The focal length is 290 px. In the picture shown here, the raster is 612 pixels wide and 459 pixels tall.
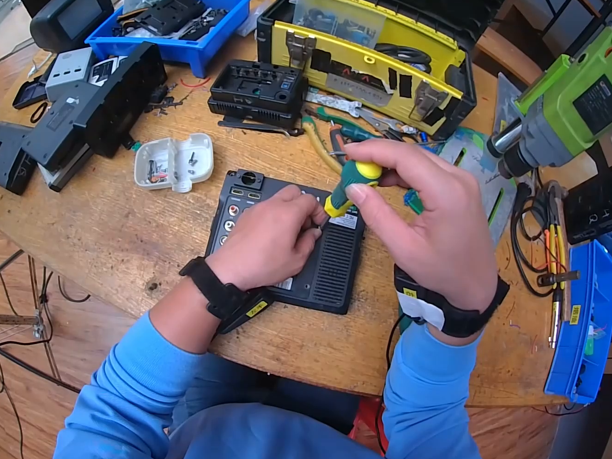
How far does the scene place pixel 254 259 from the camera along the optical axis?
0.26 m

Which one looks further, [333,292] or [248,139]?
[248,139]

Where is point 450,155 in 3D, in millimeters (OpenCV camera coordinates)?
(247, -124, 425)

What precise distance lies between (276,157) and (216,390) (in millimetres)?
466

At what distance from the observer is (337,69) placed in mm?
394

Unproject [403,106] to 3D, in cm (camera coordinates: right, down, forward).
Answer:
(16.2, -19.9, 41.5)

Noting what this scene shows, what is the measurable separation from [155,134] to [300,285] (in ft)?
1.09

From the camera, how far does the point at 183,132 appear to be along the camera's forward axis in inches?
16.08

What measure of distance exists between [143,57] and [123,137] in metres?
0.14

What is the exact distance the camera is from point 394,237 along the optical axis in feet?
0.64

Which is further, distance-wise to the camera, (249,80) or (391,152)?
(249,80)

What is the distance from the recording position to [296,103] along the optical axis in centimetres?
40.4

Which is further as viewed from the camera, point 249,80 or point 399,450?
point 249,80

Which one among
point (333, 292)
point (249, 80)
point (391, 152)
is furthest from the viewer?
point (249, 80)

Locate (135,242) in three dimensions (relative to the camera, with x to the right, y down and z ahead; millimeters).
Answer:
(-242, 18, 352)

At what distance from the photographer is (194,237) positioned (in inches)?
14.44

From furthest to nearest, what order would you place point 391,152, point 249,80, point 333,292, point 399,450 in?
point 249,80
point 333,292
point 399,450
point 391,152

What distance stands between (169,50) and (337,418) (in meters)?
0.80

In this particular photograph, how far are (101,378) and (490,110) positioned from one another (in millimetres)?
843

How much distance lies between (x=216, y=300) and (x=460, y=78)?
528 mm

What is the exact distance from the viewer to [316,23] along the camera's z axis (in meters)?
0.38

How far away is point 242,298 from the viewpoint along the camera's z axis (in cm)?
26.5

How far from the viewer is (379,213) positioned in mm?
197
